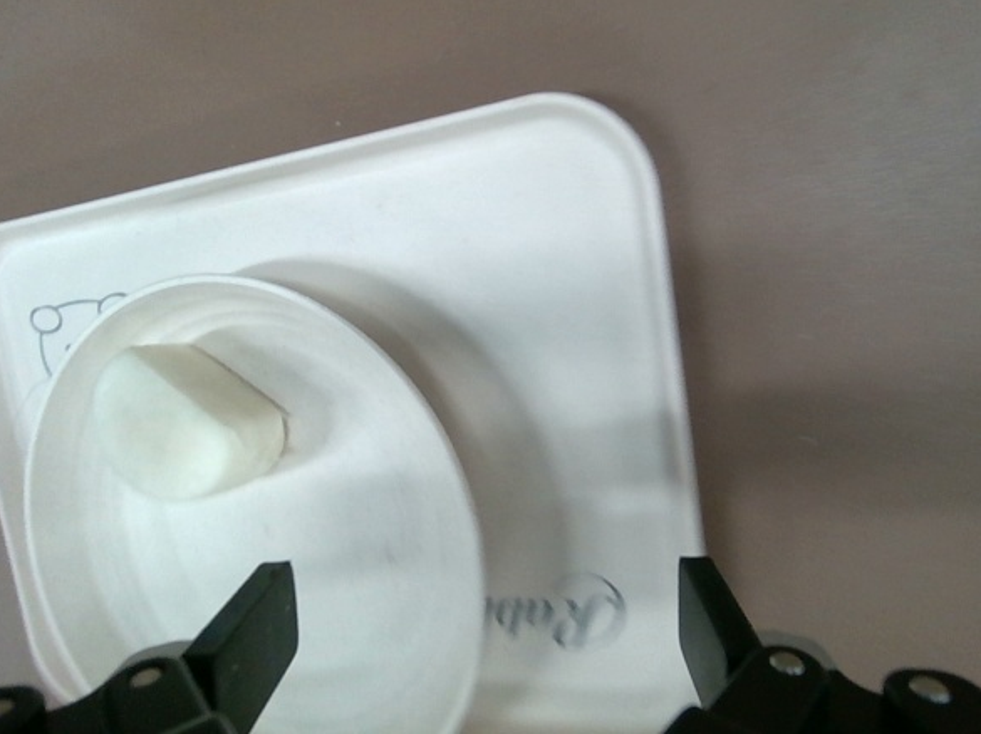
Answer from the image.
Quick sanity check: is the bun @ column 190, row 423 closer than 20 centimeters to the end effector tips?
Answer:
yes
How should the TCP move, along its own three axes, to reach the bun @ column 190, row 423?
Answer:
left by 10.8 centimeters, up by 2.1 centimeters, forward by 6.7 centimeters
